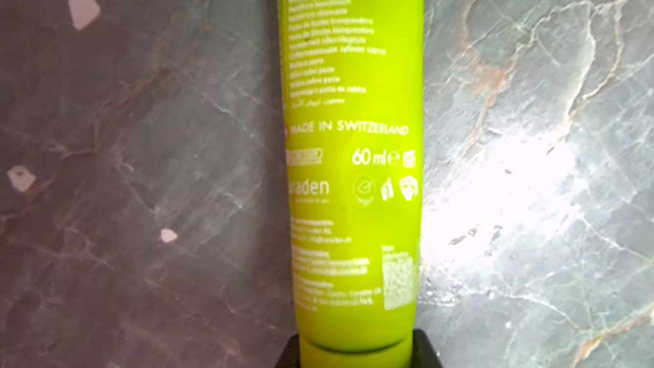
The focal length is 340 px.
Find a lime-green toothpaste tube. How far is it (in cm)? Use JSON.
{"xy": [351, 13], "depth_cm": 7.4}
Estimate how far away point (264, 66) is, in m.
0.10
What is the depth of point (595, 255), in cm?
10.9
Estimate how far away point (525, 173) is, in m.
0.10
